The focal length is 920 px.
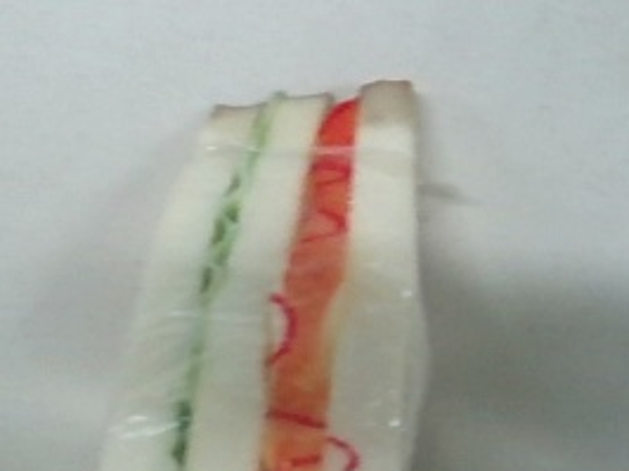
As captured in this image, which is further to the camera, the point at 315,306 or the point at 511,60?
the point at 511,60

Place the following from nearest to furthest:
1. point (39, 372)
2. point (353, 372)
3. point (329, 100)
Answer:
point (353, 372) → point (329, 100) → point (39, 372)

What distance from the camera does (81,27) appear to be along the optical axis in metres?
0.208

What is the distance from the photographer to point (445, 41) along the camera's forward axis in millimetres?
205

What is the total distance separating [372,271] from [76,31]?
0.099 metres

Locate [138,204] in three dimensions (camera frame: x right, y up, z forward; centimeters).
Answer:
(-4.1, 0.7, 21.2)

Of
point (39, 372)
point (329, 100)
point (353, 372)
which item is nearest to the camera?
point (353, 372)

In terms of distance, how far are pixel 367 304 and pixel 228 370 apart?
0.025 m

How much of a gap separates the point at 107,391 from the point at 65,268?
32 millimetres

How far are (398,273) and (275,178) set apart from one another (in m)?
0.030

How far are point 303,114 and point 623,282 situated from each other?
0.082m

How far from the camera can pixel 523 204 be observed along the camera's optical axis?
0.209m

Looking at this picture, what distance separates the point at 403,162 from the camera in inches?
6.66

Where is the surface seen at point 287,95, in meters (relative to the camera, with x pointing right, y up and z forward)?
(-0.007, 0.030, 0.207)

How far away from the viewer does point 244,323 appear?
14.9 centimetres

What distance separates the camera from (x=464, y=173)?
0.208 metres

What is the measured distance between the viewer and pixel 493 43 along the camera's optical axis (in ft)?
0.673

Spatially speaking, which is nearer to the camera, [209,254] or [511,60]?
[209,254]

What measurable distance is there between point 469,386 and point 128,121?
99 millimetres

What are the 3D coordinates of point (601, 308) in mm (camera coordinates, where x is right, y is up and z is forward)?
(64, -17, 211)

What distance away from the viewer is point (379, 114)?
0.603ft

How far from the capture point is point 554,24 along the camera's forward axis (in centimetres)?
20.4
